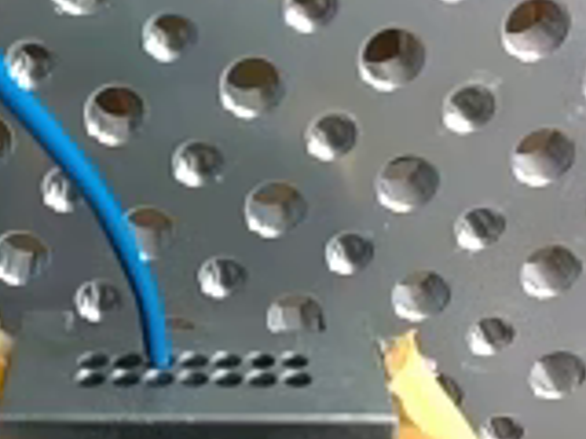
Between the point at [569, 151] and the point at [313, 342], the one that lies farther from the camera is the point at [569, 151].
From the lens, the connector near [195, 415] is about 10.8 cm away.
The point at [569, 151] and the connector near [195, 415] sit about 8.6 cm from each other.
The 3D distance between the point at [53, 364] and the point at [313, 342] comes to 2.8 cm.
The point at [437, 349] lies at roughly 18.4 cm from the camera.
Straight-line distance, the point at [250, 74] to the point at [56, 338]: 6.0 cm.
